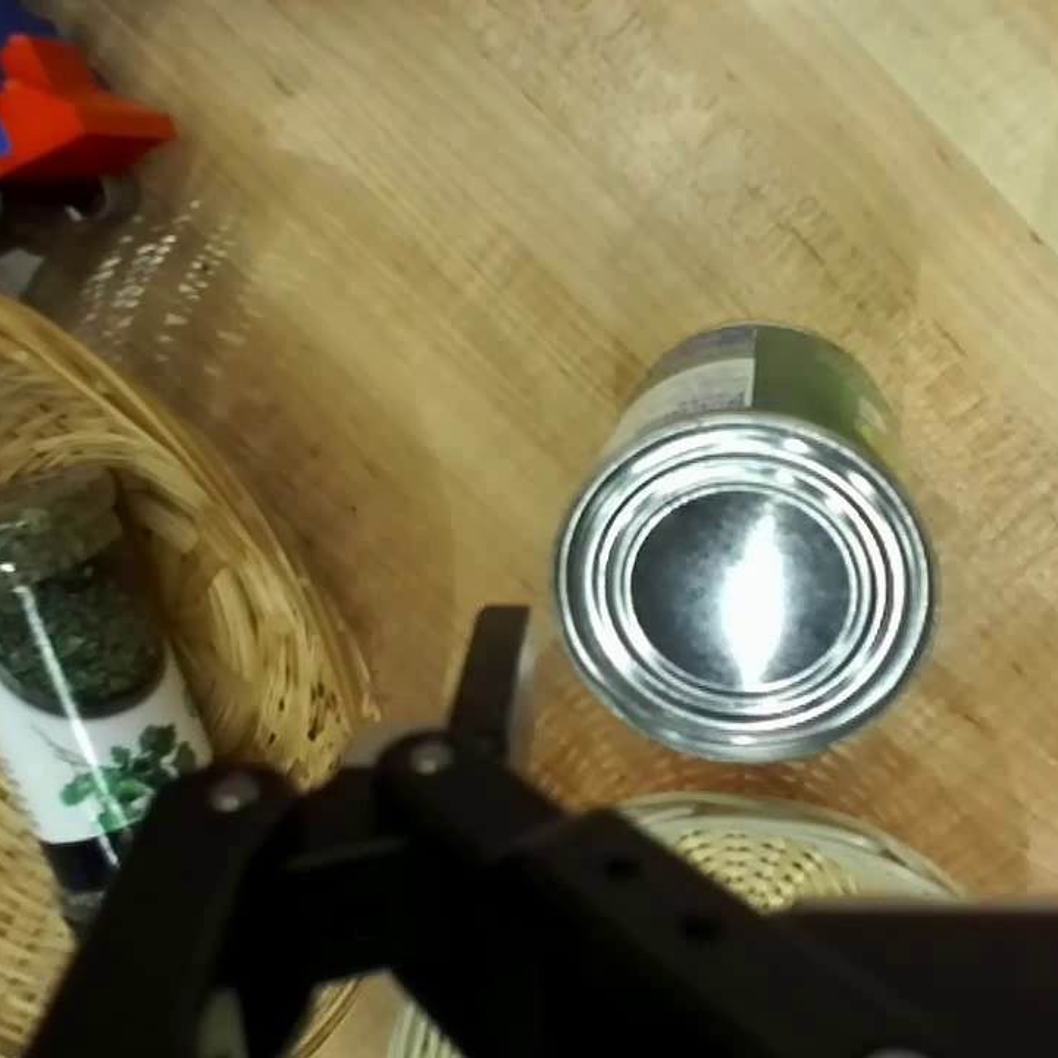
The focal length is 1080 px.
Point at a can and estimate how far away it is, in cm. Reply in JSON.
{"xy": [742, 587], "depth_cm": 18.1}
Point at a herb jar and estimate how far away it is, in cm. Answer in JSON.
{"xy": [77, 678], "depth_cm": 24.9}
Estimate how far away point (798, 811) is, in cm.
23.3
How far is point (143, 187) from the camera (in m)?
0.254
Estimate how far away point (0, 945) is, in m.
0.302
